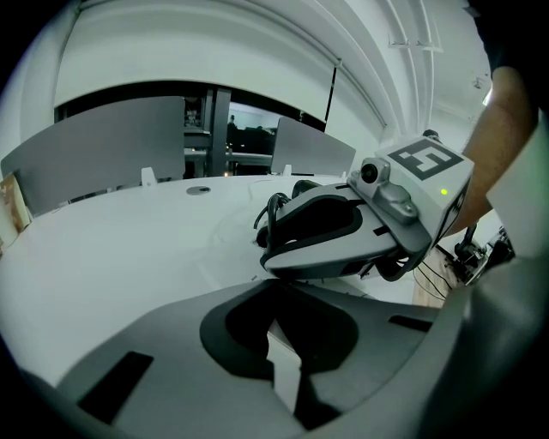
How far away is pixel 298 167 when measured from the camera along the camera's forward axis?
617 mm

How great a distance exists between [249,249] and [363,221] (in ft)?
0.468

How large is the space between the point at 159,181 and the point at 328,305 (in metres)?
0.501

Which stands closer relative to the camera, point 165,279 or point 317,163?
point 165,279

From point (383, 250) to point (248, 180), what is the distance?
1.462 ft

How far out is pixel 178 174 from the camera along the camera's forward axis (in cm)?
34.2

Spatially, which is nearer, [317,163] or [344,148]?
[317,163]

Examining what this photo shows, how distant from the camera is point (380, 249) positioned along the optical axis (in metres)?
0.070

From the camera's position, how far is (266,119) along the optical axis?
734mm

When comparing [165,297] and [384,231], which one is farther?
[165,297]

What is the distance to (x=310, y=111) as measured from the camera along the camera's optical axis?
0.773 meters

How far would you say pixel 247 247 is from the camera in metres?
0.181

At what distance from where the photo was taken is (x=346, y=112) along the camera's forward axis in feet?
3.123

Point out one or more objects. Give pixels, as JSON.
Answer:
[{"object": "power strip", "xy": [283, 369]}]

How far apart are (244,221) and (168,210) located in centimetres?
16.3

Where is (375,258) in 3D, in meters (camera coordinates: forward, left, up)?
(0.073, -0.070, -0.028)

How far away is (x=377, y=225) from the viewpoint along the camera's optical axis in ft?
0.267

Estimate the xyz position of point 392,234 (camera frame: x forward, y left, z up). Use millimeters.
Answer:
(72, -85, -12)
